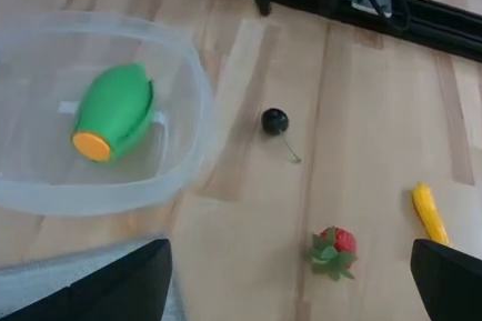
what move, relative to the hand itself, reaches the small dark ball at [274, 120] Left 0.6 centimetres, up 0.4 centimetres and forward 22.6 centimetres
